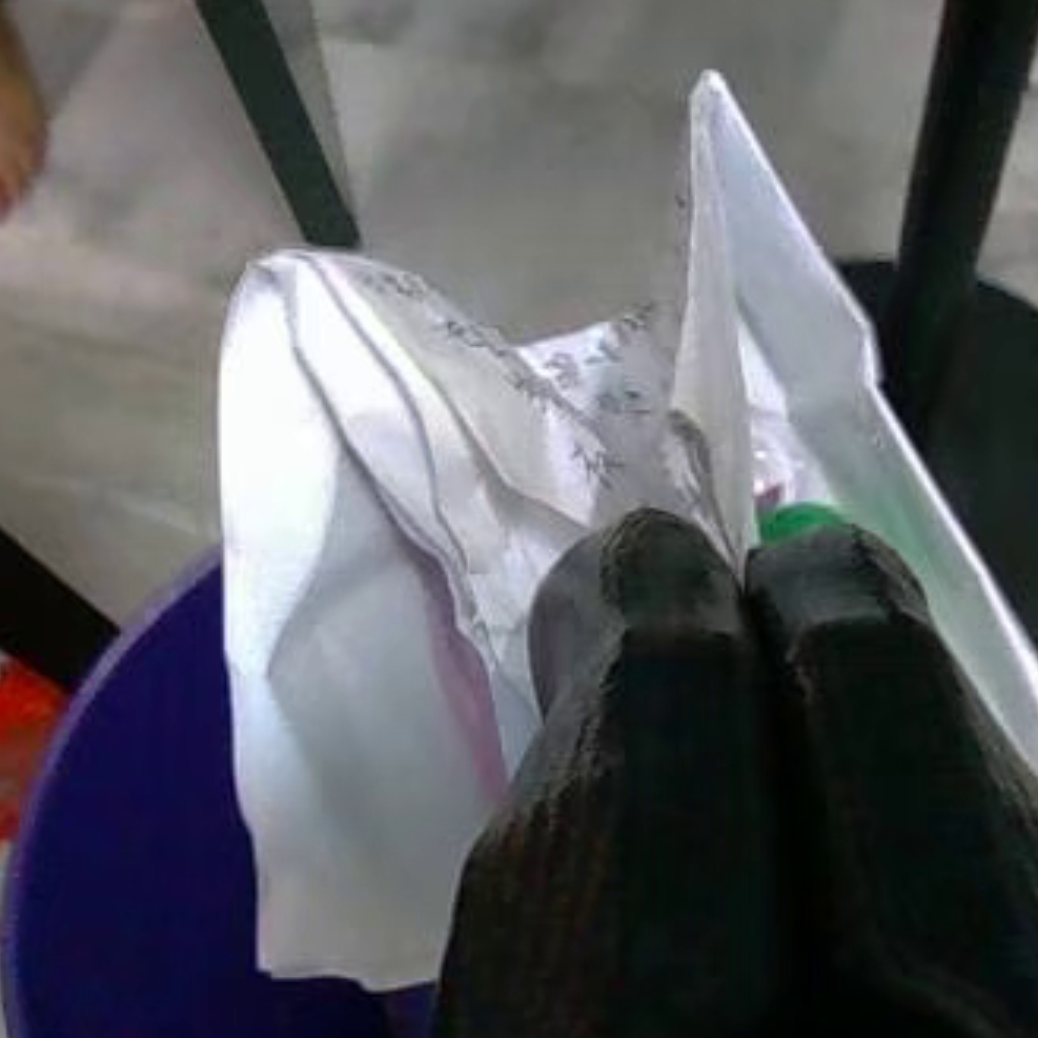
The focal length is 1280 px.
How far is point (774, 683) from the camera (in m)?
0.07
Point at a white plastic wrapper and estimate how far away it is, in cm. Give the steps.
Position in the image: (418, 462)
Endpoints: (227, 636), (893, 420)
Size in the image = √((893 − 227)² + (636 − 420)²) = 700 px
Physical size ≈ 7.1 cm
Distance from the camera = focal length × physical size ÷ size in the image = 1280 × 7.1 ÷ 700 = 13.0 cm
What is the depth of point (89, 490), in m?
0.81
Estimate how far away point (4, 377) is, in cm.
84.2
